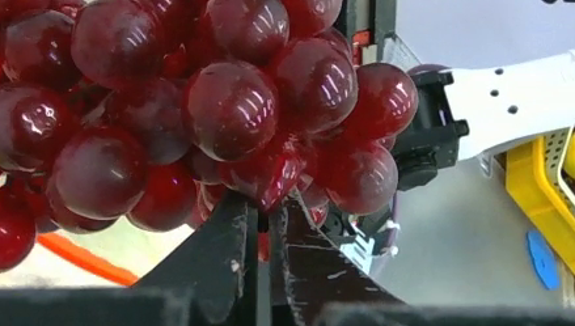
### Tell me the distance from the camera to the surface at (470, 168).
About 818mm.

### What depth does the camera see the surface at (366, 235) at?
The camera is 592mm from the surface at (366, 235).

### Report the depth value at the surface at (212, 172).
Somewhere near 129mm.

